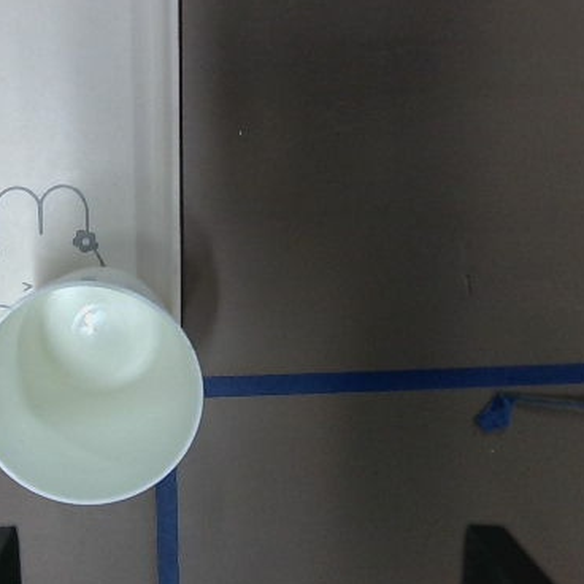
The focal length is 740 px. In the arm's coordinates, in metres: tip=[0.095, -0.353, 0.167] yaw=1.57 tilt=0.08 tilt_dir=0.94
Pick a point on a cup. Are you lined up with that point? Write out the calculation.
Cup: pixel (86, 394)
Spot straight below the gripper: (195, 343)
Error right in the picture ≈ -0.049 m
Error up in the picture ≈ -0.019 m
Picture right, in the arm's axes = (cos(yaw), sin(yaw)) = (cos(1.57), sin(1.57)) = (0.001, 1.000)
Picture up, in the arm's axes = (-sin(yaw), cos(yaw)) = (-1.000, 0.001)
Move = error right × picture right + error up × picture up = -0.049 × (0.001, 1.000) + (-0.019) × (-1.000, 0.001) = (0.019, -0.049) m
Goal = tip + move = (0.095, -0.353) + (0.019, -0.049) = (0.114, -0.402) m
Distance to move = √(0.019² + (-0.049)²) = 0.053 m
Lined up (within 0.02 m)? 0.053 ≥ 0.02, so no
